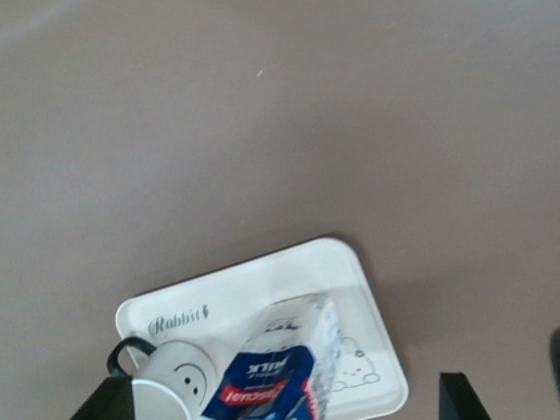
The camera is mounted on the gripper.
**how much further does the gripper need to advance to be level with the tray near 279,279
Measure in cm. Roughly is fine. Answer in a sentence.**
Ignoring sideways offset, the tray near 279,279 is ahead of the fingertips along the gripper's axis by 39 cm.

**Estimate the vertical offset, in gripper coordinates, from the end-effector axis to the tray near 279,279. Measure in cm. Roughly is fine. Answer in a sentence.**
The TCP, moving up or down in the gripper's own frame to center on the tray near 279,279, needs to go 8 cm down.

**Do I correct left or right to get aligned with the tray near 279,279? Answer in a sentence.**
To line up with the tray near 279,279, the gripper must shift left.

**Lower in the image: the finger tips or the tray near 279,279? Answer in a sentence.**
In the image, the finger tips appear lower than the tray near 279,279.

